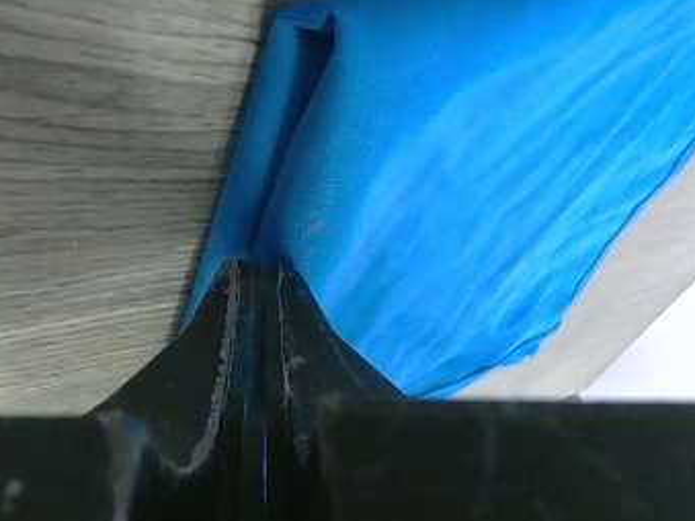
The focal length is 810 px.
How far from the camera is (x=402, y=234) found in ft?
0.679

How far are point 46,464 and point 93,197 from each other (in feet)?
0.327

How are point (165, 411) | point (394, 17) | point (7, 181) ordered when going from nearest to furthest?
point (165, 411), point (7, 181), point (394, 17)

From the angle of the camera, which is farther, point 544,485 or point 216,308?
point 216,308

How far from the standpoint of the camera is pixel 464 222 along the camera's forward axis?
0.230m

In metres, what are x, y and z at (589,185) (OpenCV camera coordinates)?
(0.083, -0.026, 0.283)

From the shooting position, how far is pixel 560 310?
375 millimetres

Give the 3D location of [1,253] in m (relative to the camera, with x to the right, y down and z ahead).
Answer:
(-0.054, -0.001, 0.122)

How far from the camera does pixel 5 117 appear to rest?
0.102 m

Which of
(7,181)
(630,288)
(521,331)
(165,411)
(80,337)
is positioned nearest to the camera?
(165,411)

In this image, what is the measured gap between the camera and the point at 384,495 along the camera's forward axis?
0.108 ft

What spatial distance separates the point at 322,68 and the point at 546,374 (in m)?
0.487

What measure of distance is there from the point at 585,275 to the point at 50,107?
0.295 meters

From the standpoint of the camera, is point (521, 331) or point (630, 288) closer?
point (521, 331)

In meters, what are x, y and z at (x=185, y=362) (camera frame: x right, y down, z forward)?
(-0.019, 0.012, 0.094)

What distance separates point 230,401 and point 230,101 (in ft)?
0.209

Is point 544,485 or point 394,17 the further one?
point 394,17

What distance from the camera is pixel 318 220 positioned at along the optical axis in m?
0.154

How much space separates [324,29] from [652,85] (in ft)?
0.507

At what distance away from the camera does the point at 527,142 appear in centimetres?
21.6

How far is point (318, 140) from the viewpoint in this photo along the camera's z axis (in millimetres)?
140

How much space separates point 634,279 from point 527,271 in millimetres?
262

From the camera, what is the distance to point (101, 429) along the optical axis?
3.4 centimetres
